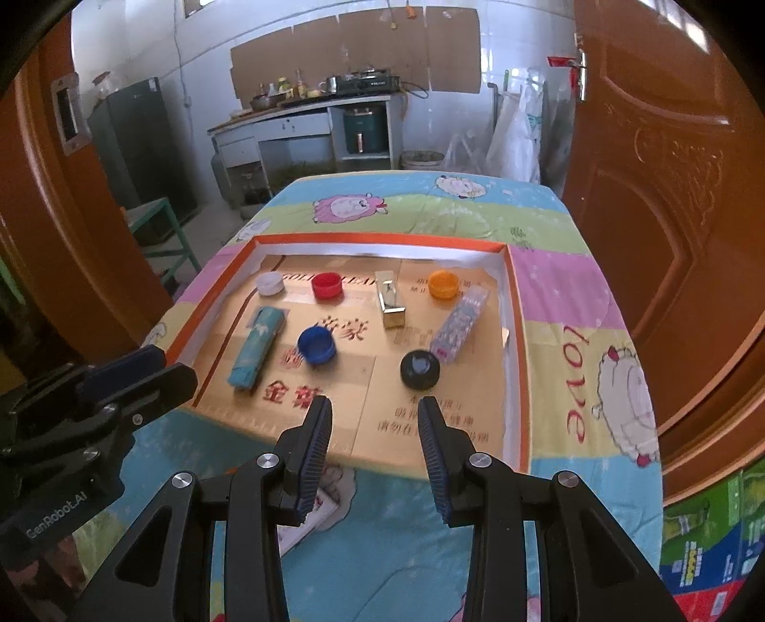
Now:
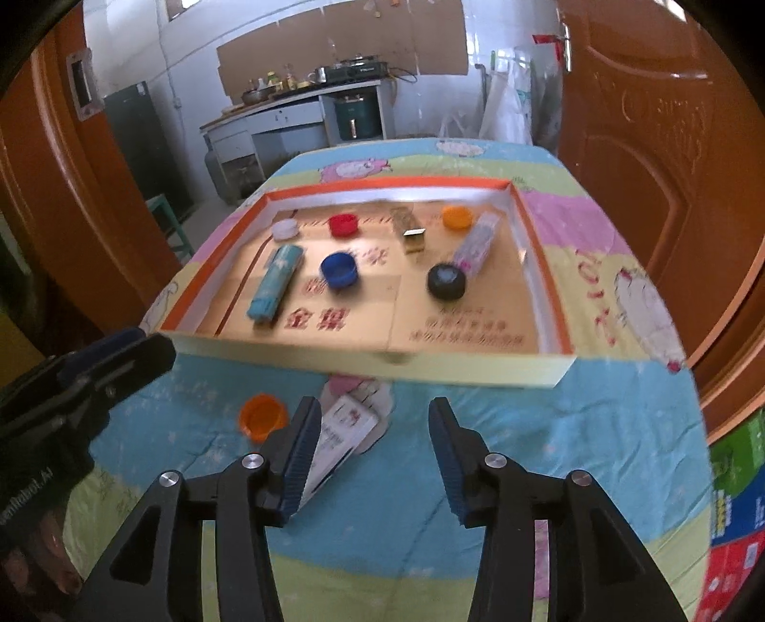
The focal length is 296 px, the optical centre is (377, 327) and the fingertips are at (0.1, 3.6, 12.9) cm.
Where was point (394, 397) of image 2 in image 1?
[356, 484]
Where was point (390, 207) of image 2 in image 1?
[377, 267]
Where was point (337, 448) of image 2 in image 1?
[302, 528]
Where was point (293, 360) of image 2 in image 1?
[267, 436]
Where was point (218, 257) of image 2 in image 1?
[206, 304]
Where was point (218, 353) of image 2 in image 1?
[202, 414]
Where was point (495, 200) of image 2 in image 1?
[487, 264]
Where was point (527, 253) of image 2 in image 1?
[510, 334]
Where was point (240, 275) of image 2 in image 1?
[225, 331]
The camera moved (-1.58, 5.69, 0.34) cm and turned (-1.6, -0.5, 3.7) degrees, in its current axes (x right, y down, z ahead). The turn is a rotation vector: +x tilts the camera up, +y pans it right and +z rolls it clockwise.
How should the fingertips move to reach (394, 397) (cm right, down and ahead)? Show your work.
In image 1: (356, 484)
Lens distortion: too large to triangulate
Estimated depth ≈ 17.2 cm
Right of the camera = (x − centre x) × depth ÷ focal length = (394 − 377) × 17.2 ÷ 296 = 1.0 cm
Down from the camera = (y − centre y) × depth ÷ focal length = (397 − 327) × 17.2 ÷ 296 = 4.1 cm
Offset = (right, down, depth) − fingertips = (1.0, 4.1, 17.2) − (0.1, 3.6, 12.9) = (0.9, 0.5, 4.3) cm
Would closing now pinch that exact spot? no
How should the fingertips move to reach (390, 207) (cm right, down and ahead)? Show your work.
In image 1: (377, 267)
Lens distortion: too large to triangulate
Estimated depth ≈ 31.0 cm
Right of the camera ≈ 1.5 cm
Down from the camera ≈ -13.4 cm
Offset = (right, down, depth) − fingertips = (1.5, -13.4, 31.0) − (0.1, 3.6, 12.9) = (1.4, -17.0, 18.1) cm
Would closing now pinch that exact spot? no
